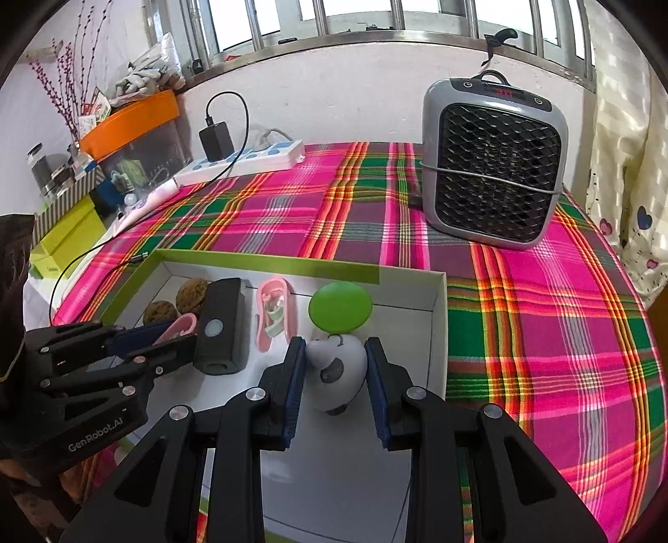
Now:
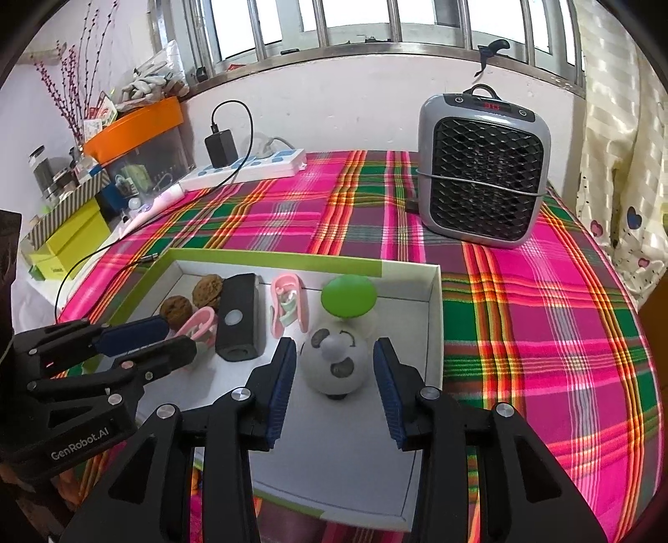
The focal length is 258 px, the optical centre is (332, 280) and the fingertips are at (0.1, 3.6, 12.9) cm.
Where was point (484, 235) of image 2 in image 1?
[494, 236]
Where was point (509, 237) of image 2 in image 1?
[521, 238]
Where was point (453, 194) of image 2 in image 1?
[460, 189]
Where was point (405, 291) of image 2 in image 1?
[406, 299]
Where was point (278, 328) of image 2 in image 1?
[263, 340]
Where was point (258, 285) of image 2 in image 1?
[244, 290]
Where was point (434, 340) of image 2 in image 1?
[437, 355]
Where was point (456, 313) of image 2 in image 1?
[462, 324]
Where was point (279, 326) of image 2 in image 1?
[264, 338]
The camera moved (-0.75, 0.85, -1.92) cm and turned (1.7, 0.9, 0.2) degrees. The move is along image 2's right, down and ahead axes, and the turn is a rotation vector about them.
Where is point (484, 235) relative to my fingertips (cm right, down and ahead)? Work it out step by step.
In image 1: (494, 236)
Lens distortion: too large to triangulate
Depth: about 19.3 cm
Right of the camera: about 13.2 cm
Down from the camera: about -3.9 cm
Offset = (right, down, depth) - fingertips = (13.2, -3.9, 19.3) - (0.1, 3.6, 12.9) = (13.1, -7.5, 6.4) cm
Between the fingers? no
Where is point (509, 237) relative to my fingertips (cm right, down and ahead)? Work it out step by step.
In image 1: (521, 238)
Lens distortion: too large to triangulate
Depth: about 18.2 cm
Right of the camera: about 15.3 cm
Down from the camera: about -3.8 cm
Offset = (right, down, depth) - fingertips = (15.3, -3.8, 18.2) - (0.1, 3.6, 12.9) = (15.2, -7.4, 5.3) cm
Between the fingers? no
